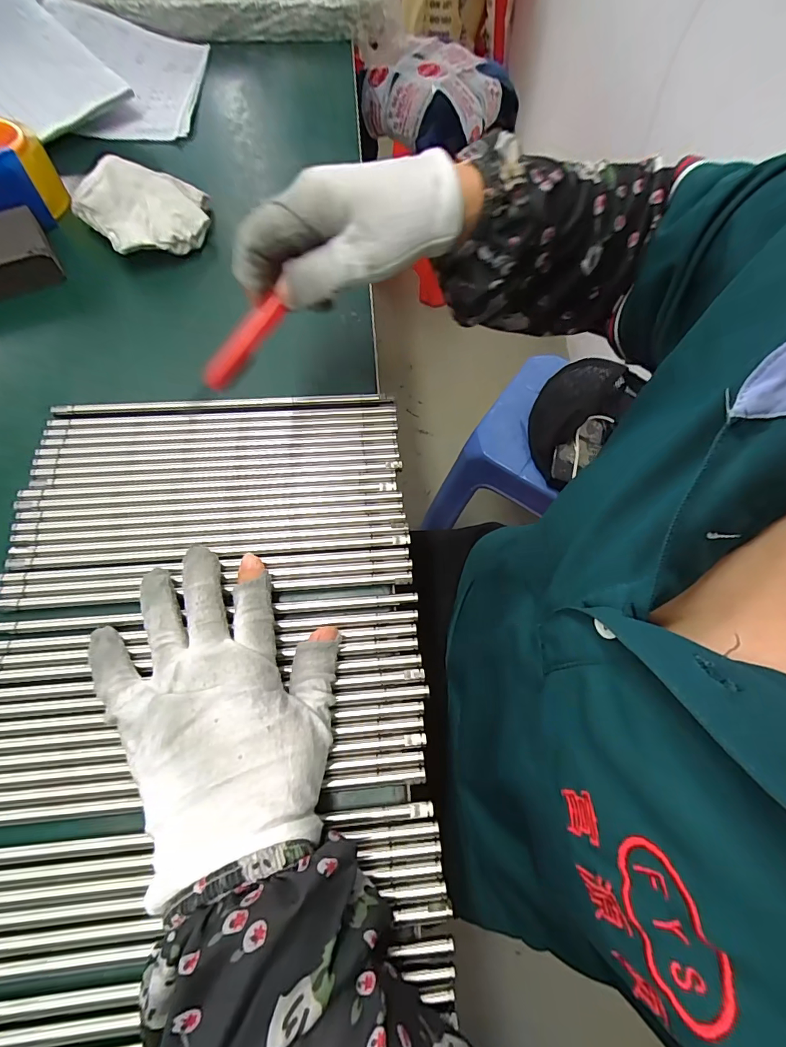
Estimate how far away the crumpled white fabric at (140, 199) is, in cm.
38.1
